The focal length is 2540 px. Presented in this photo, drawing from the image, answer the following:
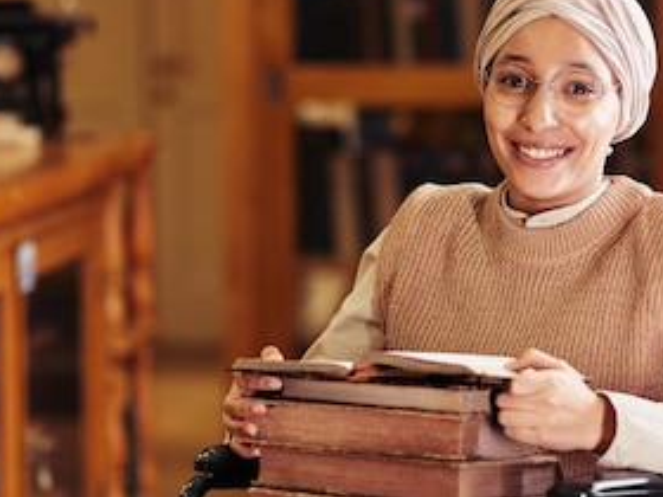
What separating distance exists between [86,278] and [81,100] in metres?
3.77

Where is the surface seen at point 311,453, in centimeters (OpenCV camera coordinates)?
(-2, 19, 229)

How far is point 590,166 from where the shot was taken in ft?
8.11

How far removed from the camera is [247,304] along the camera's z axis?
609 cm

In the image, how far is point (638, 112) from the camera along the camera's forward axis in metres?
2.48

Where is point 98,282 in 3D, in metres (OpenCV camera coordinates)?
(-0.42, 0.06, 4.56)

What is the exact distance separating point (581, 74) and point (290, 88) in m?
3.64

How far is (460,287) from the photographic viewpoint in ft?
8.16

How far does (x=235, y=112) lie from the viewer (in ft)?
19.8

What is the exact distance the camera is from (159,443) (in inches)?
254

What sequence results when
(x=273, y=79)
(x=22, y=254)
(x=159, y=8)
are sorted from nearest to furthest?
(x=22, y=254), (x=273, y=79), (x=159, y=8)

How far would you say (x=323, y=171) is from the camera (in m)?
6.11

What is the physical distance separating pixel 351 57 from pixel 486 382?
3912mm

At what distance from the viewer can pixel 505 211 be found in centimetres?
252

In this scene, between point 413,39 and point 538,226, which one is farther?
point 413,39

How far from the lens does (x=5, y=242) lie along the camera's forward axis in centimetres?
380

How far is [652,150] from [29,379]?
2453mm

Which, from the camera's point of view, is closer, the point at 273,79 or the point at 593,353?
the point at 593,353

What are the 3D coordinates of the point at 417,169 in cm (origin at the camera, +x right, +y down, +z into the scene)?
(21, -19, 611)

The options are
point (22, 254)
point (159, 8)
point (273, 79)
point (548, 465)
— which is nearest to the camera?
point (548, 465)

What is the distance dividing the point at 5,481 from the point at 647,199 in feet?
5.33

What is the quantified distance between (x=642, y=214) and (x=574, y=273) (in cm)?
9

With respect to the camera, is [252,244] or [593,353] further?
[252,244]
